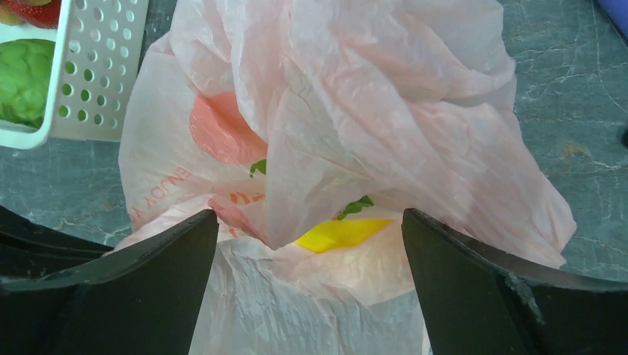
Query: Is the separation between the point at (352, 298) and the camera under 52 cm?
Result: yes
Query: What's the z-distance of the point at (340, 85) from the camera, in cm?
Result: 12.6
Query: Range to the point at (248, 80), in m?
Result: 0.132
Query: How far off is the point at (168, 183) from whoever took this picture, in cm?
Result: 17.1
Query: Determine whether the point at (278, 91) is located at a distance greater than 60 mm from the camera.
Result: yes
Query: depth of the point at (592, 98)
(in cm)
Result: 23.5
